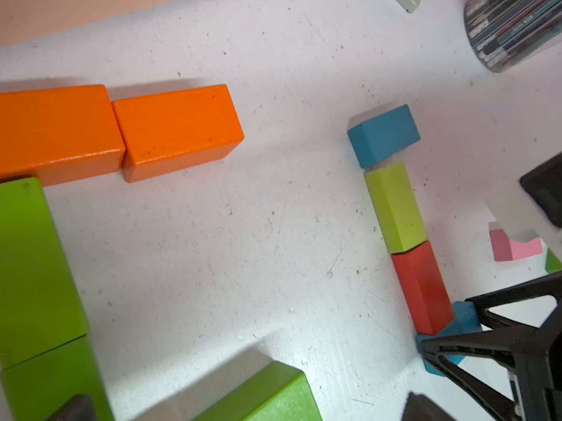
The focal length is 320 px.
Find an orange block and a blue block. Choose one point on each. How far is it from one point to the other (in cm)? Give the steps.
Orange block: pixel (48, 135), depth: about 12.4 cm
Blue block: pixel (385, 133), depth: about 23.4 cm
Difference across the image: about 18.2 cm
Depth difference = 23.4 - 12.4 = 11.0 cm
Straight-line distance = sqrt(difference across the image^2 + depth difference^2) = sqrt(18.2^2 + 11.0^2) = 21.3 cm
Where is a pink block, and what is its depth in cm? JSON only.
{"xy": [509, 250], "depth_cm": 29.4}
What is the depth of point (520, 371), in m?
0.175
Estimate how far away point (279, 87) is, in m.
0.213
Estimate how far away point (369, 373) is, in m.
0.216
